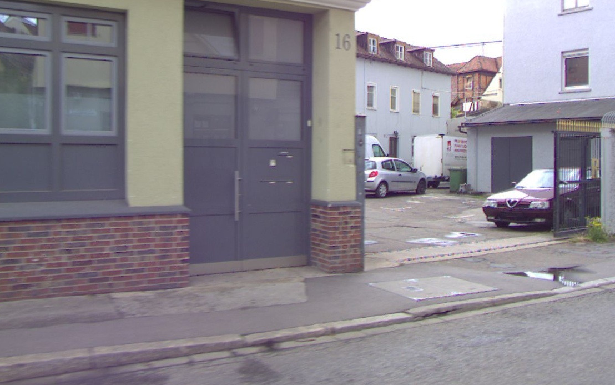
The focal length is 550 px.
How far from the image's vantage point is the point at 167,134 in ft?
20.0

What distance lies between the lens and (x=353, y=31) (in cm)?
732

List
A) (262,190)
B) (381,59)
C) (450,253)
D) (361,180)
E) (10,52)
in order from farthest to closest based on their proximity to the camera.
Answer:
(381,59)
(450,253)
(361,180)
(262,190)
(10,52)

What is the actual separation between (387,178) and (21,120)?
16995mm

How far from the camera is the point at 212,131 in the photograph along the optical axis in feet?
22.1

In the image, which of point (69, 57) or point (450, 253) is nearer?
point (69, 57)

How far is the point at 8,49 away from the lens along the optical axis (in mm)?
5285

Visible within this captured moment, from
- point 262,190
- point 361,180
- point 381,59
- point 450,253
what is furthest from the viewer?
point 381,59

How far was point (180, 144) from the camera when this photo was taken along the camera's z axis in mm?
6174

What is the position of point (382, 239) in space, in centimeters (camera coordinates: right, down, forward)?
(135, 81, 1021)

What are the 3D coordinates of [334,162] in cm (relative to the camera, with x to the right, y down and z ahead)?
(35, -38, 725)

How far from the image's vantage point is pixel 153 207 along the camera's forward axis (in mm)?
6050

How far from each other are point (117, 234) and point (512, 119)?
739 inches

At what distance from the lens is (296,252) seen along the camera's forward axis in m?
7.53

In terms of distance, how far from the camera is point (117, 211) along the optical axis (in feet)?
18.9

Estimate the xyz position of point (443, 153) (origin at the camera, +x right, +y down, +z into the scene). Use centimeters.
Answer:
(623, -174, 2574)

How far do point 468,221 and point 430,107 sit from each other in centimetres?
2426

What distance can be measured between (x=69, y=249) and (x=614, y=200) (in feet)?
36.0

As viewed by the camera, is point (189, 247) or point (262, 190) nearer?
point (189, 247)

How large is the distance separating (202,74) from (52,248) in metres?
2.63

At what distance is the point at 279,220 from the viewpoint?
7297mm

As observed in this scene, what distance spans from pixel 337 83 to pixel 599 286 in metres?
4.17

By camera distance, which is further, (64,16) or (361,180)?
(361,180)
